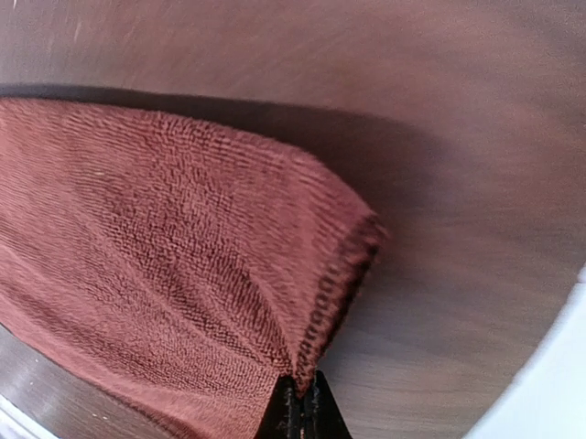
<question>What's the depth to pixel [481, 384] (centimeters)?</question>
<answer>10.3 centimeters</answer>
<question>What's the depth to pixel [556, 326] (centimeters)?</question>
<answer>9.0 centimeters</answer>
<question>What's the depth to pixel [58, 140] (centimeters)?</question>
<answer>7.4 centimeters</answer>
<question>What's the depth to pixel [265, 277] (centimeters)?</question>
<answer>8.1 centimeters</answer>
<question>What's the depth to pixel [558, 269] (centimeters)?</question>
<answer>8.2 centimeters</answer>
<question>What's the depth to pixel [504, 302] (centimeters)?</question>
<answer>8.9 centimeters</answer>
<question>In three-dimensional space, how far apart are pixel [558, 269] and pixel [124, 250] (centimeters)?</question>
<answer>14.6 centimeters</answer>
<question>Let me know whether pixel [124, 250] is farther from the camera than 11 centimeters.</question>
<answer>no</answer>
